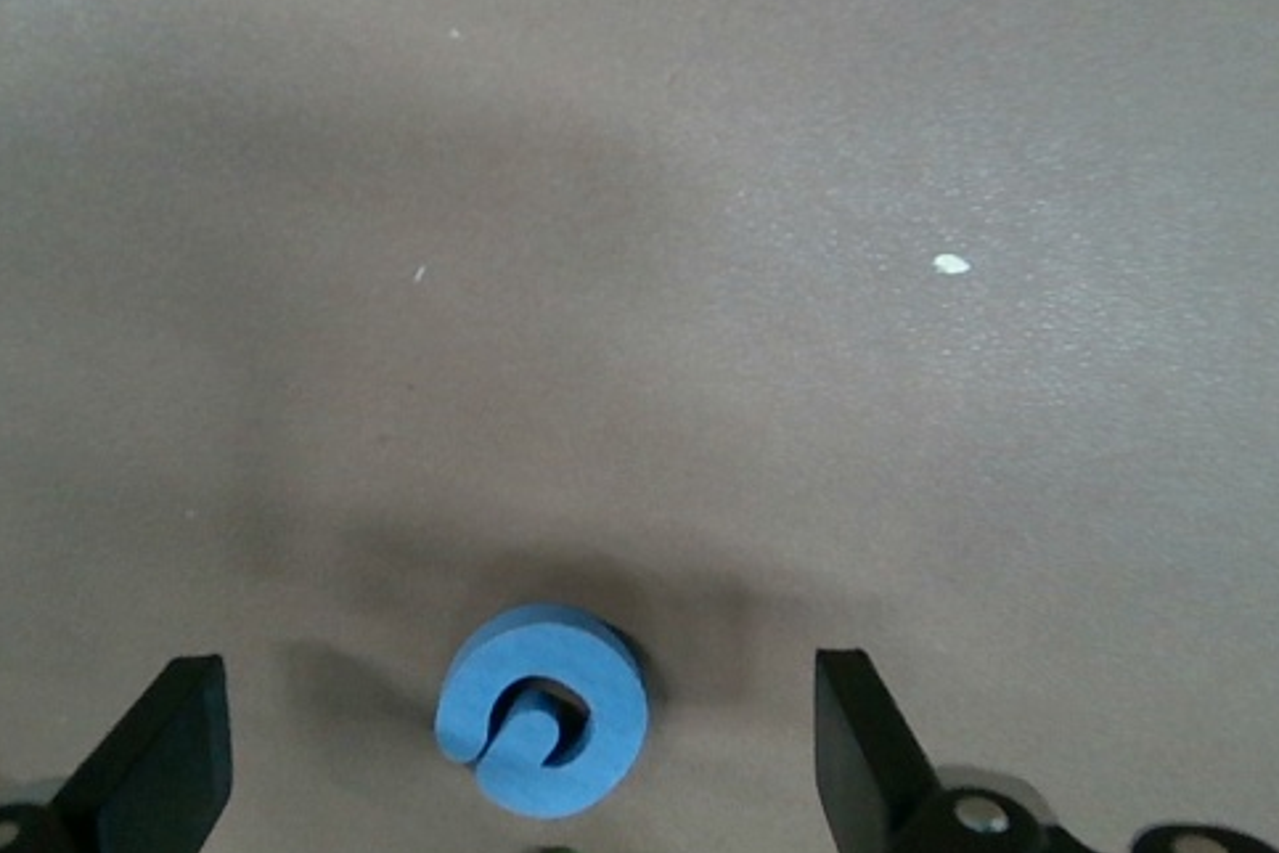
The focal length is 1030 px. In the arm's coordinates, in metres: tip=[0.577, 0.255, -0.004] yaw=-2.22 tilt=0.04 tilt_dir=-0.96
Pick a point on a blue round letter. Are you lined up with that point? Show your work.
Blue round letter: pixel (541, 713)
Where the gripper would land: (521, 674)
Gap right in the picture ≈ 0.003 m
Gap up in the picture ≈ -0.003 m
Picture right, in the arm's axes = (cos(yaw), sin(yaw)) = (cos(-2.22), sin(-2.22)) = (-0.605, -0.797)
Picture up, in the arm's axes = (-sin(yaw), cos(yaw)) = (0.797, -0.605)
Move = gap right × picture right + gap up × picture up = 0.003 × (-0.605, -0.797) + (-0.003) × (0.797, -0.605) = (-0.004, -0.001) m
Target = tip + move = (0.577, 0.255) + (-0.004, -0.001) = (0.573, 0.254) m
Distance to move = √((-0.004)² + (-0.001)²) = 0.004 m
Lined up (within 0.02 m)? 0.004 < 0.02, so yes
